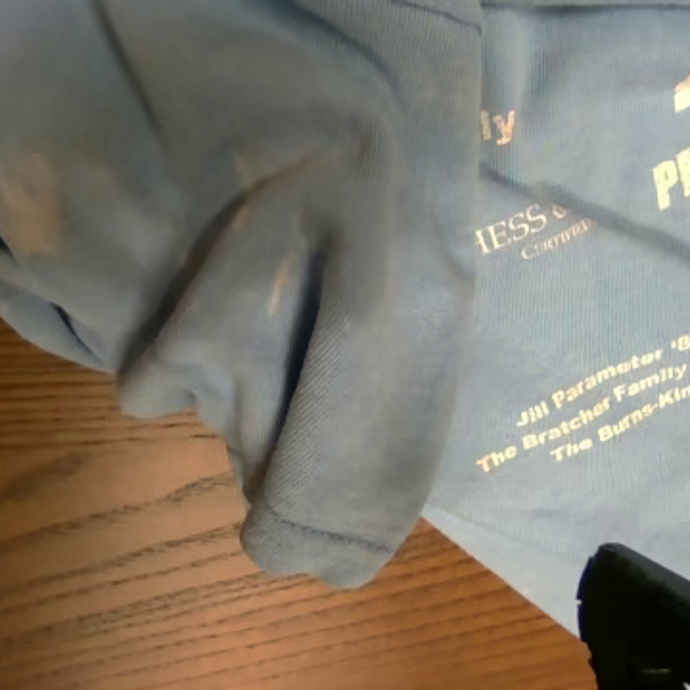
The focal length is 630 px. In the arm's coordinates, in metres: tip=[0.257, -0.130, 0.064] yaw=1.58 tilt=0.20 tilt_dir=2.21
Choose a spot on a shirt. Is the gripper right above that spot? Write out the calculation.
Shirt: at (309, 384)
Going straight down, the gripper lands at: (258, 450)
Error right in the picture ~ 0.010 m
Error up in the picture ~ 0.017 m
Picture right, in the arm's axes = (cos(yaw), sin(yaw)) = (cos(1.58), sin(1.58)) = (-0.009, 1.000)
Picture up, in the arm's axes = (-sin(yaw), cos(yaw)) = (-1.000, -0.009)
Move = error right * picture right + error up * picture up = 0.010 * (-0.009, 1.000) + 0.017 * (-1.000, -0.009) = (-0.017, 0.010) m
Goal = tip + move = (0.257, -0.130) + (-0.017, 0.010) = (0.240, -0.120) m
Distance to move = sqrt((-0.017)**2 + 0.010**2) = 0.01972 m
Lined up (within 0.02 m)? 0.01972 < 0.02, so yes
